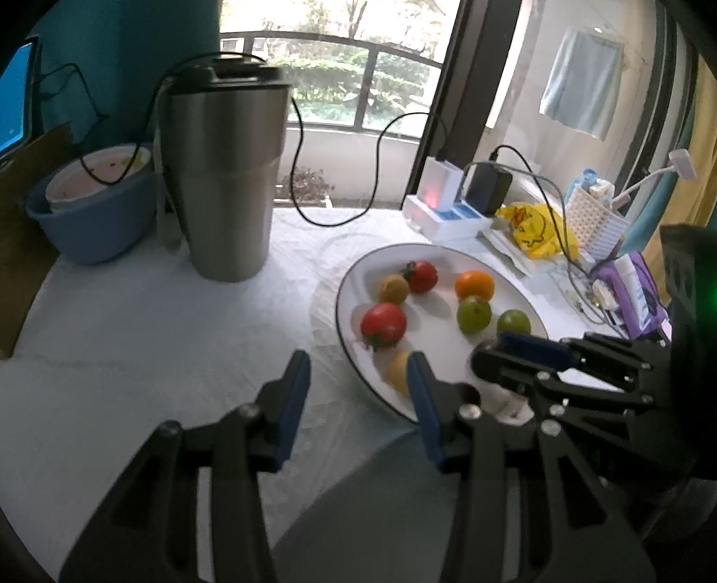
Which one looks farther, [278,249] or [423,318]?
[278,249]

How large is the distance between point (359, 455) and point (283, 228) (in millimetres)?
225

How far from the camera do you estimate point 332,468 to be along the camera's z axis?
0.13m

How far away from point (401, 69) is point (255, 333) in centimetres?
193.0

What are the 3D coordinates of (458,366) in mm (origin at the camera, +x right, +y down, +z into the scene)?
(73, 54, 188)

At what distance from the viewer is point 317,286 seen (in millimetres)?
228

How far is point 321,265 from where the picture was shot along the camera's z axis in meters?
0.25

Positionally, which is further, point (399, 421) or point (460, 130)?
point (460, 130)

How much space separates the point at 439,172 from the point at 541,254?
6.38 inches

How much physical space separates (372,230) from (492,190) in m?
0.17

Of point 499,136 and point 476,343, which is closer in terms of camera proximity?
point 476,343

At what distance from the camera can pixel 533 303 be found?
0.27m

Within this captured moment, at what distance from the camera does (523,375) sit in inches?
4.90

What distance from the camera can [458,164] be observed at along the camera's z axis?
0.38 metres

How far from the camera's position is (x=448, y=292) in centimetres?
24.3

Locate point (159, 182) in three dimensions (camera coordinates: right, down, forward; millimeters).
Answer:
(-138, -75, 145)

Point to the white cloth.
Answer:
(154, 338)

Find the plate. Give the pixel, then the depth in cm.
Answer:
(345,288), 19.1 cm

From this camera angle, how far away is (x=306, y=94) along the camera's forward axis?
137.4 cm
